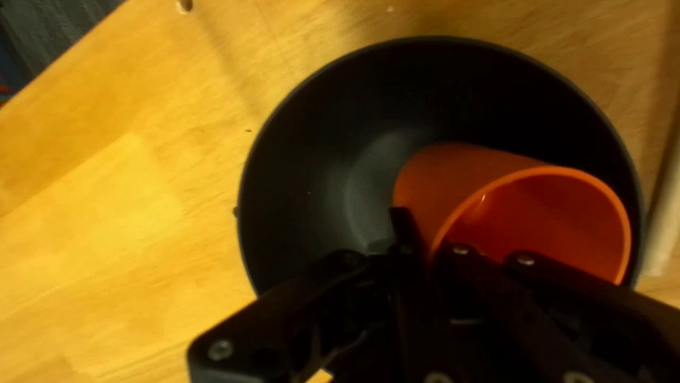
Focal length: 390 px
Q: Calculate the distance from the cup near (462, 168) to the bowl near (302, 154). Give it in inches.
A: 3.2
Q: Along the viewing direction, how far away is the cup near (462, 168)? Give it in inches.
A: 6.1
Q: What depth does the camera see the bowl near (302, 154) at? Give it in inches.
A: 7.9
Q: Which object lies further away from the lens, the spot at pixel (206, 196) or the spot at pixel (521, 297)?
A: spot at pixel (206, 196)
